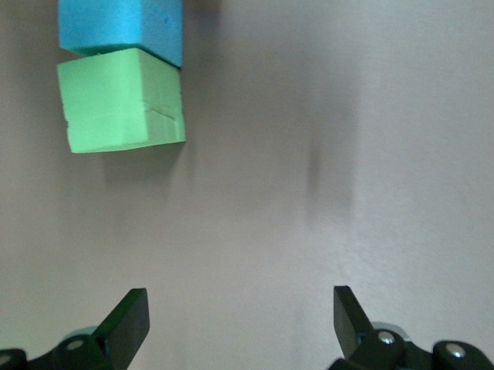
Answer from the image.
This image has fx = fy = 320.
Toward which side of the photo does the blue block seen at (120,16) have to be moved to sit in line with the gripper? Right
Without touching the camera, which way should the green block seen at (121,99) be moved sideways so that it's centred horizontally in the frame? Right
Moving the green block seen at (121,99) toward the blue block seen at (120,16): up or down, as seen in the picture? Up
After the gripper moves 5 in in its pointing direction, are the fingertips beyond the point level with the blue block seen at (120,16)? Reply YES or NO. YES
